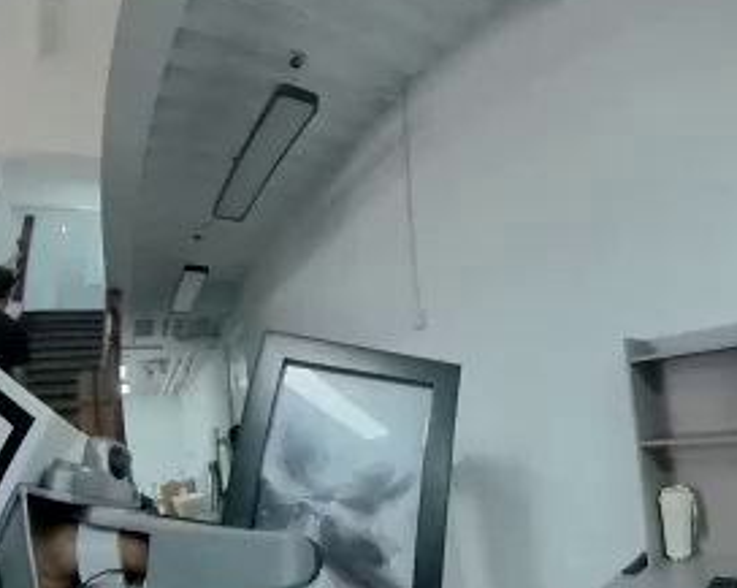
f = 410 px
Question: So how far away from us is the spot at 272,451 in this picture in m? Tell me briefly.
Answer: Depth: 0.22 m.

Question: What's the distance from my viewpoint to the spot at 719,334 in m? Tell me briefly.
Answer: Roughly 0.73 m.

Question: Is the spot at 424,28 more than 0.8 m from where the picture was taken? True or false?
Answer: true

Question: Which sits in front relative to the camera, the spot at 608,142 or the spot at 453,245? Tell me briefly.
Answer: The spot at 608,142.

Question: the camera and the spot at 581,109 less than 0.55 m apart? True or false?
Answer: false

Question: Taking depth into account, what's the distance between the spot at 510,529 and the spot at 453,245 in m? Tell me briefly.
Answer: My estimate is 1.14 m.

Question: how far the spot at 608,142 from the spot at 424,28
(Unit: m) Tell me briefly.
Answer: Around 1.23 m, point to point.

